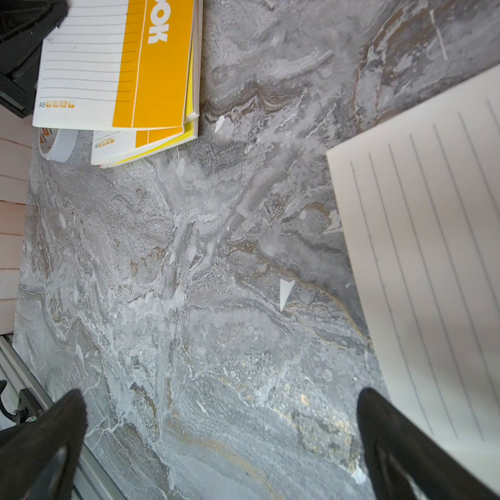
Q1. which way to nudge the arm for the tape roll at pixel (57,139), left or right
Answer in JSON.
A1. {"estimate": "left"}

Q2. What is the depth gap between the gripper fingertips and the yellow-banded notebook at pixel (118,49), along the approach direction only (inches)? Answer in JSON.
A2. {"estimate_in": 8.5}

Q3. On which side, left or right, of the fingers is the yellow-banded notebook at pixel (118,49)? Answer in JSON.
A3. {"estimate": "left"}

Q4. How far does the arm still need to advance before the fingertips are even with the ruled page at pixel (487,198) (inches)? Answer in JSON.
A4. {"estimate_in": 2.1}

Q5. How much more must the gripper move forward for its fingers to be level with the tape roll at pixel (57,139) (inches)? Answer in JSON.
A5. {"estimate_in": 13.6}

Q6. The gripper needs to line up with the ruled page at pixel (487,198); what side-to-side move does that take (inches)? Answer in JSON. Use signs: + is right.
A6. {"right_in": 4.4}

